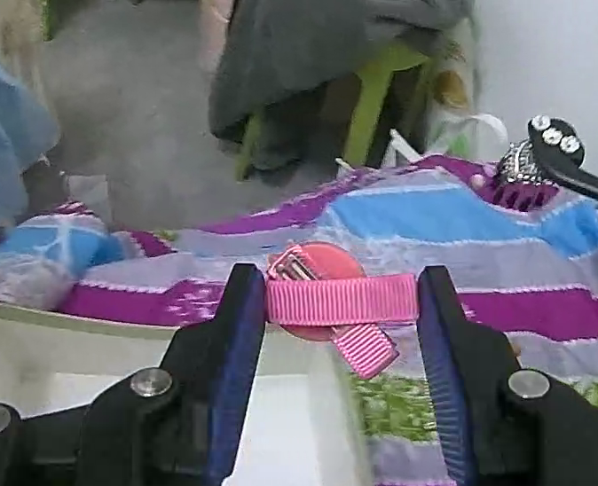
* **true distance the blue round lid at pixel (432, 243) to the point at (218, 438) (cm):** not visible
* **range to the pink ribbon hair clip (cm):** 12.5
